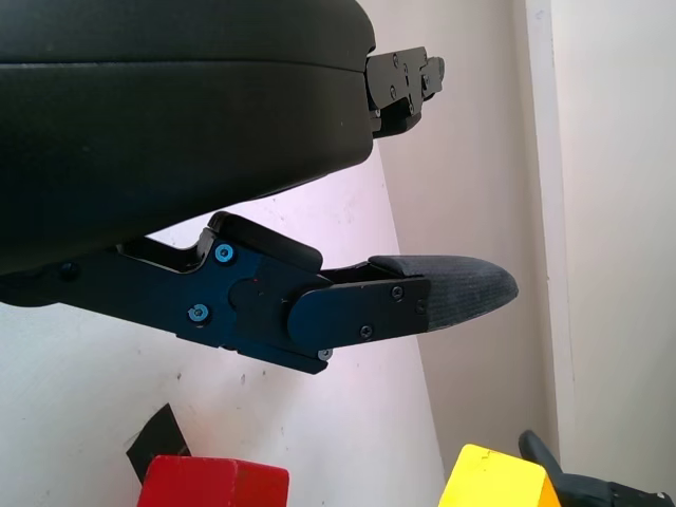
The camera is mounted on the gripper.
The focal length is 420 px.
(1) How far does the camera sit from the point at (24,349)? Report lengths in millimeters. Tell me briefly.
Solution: The distance from the camera to the point at (24,349) is 125mm.
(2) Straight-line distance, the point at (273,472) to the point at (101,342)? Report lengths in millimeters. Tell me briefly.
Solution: Between the point at (273,472) and the point at (101,342), the distance is 82mm.
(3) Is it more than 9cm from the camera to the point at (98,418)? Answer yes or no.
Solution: yes
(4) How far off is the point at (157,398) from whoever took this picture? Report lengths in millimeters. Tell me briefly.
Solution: The estimated depth of the point at (157,398) from the camera is 168mm.
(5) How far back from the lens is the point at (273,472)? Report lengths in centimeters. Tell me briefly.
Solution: The range from the camera to the point at (273,472) is 16.4cm.
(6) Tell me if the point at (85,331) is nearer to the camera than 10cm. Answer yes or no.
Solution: no
